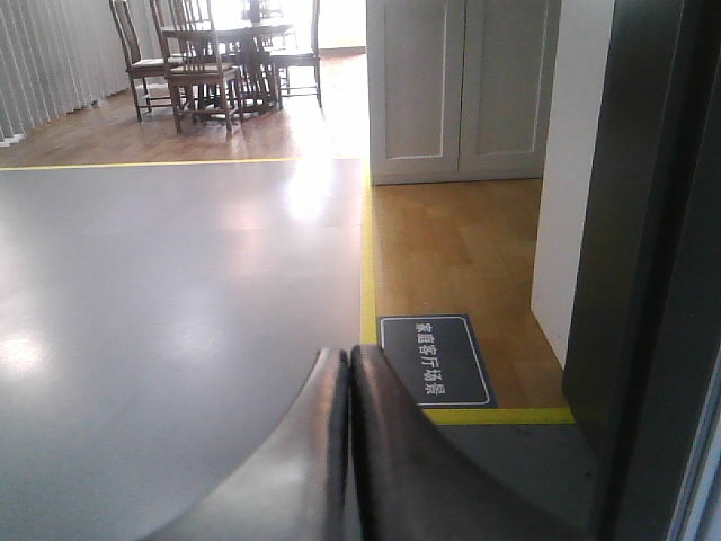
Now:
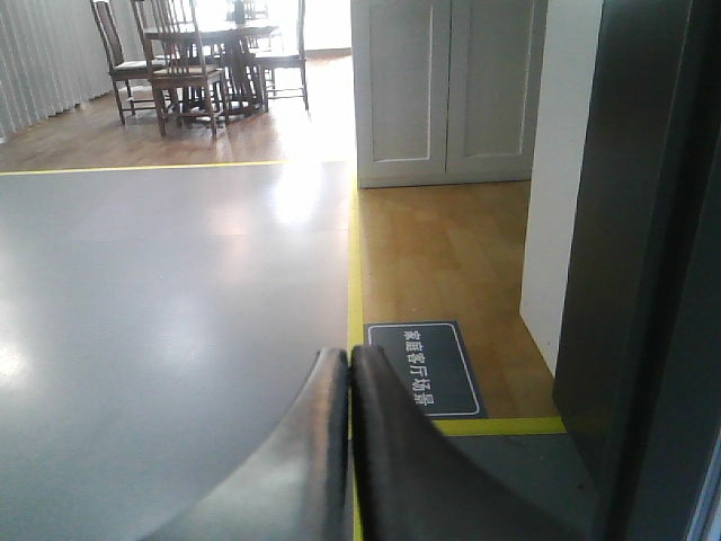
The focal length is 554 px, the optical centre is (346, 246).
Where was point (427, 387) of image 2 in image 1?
[438, 377]
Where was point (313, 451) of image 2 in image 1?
on the gripper
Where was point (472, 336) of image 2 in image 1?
[483, 329]
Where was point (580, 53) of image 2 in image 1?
[592, 52]
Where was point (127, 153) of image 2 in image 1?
[144, 150]
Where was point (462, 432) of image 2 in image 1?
[471, 421]
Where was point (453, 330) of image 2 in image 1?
[464, 323]
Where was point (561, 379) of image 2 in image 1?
[570, 371]
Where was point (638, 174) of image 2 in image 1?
[646, 168]
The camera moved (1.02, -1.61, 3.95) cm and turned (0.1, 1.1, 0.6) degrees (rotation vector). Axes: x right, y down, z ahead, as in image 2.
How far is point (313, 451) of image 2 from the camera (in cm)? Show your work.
Match in image 1: it moves with the camera, so can't triangulate
Depth ≈ 7.7 cm
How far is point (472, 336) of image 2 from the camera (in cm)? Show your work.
Match in image 1: (483, 329)
Lens distortion: small
With the camera's turn undone = (483, 329) rotated by (-0.1, -1.1, -0.6) degrees = (473, 328)
Disparity in y = 328 - 336 = -8 px, too small to triangulate
Depth ≈ 169.2 cm
